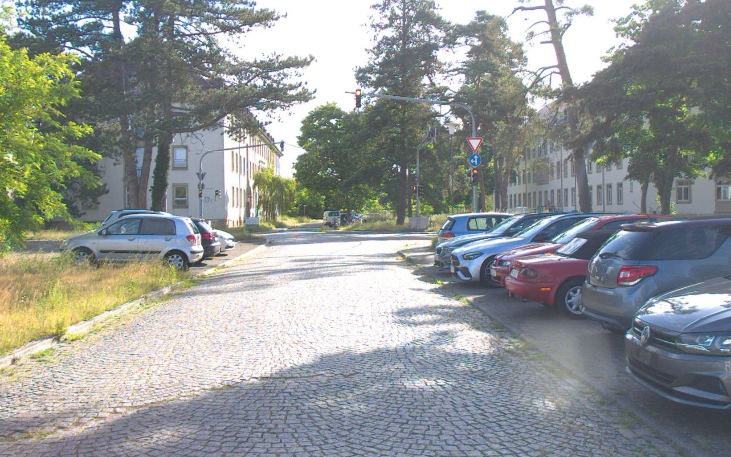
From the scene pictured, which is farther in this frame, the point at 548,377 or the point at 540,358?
the point at 540,358

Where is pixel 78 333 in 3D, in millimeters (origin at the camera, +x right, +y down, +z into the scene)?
(-3882, 1350, 9740)

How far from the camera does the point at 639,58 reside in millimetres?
20666

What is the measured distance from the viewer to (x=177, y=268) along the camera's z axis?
17025mm

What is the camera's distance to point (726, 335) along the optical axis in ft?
17.0

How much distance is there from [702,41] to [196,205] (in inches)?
2106

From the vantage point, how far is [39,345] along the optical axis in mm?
8757

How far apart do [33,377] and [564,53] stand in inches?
1415

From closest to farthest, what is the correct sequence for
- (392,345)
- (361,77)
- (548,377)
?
(548,377) < (392,345) < (361,77)

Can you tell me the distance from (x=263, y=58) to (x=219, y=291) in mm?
27302

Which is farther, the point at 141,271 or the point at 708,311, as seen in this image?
the point at 141,271

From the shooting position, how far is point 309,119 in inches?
3081

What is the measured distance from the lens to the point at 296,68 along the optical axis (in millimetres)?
40008

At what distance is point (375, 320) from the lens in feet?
34.0

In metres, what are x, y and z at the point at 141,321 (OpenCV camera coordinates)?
(-3.34, 1.33, 10.78)

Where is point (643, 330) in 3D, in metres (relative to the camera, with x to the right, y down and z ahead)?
(2.36, 0.82, 6.14)

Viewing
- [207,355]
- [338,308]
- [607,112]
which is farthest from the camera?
[607,112]

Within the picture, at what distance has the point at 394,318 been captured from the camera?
10662mm

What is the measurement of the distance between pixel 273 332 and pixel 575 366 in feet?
12.6

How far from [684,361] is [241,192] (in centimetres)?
7643

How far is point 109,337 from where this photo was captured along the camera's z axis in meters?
9.62

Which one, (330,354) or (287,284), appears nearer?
(330,354)

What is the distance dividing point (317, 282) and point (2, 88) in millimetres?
9056
